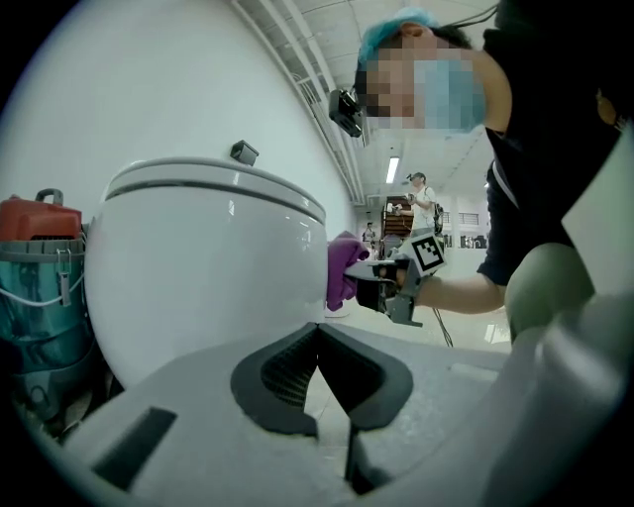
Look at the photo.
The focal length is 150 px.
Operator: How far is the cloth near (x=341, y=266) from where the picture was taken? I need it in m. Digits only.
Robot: 0.245
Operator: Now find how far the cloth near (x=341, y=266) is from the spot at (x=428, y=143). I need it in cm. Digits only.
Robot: 404.2
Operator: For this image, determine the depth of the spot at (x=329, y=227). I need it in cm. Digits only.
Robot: 288.0
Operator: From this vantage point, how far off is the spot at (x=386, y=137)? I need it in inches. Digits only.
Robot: 99.8
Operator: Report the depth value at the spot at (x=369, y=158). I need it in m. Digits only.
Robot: 3.363
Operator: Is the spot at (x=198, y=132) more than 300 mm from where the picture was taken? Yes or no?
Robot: yes
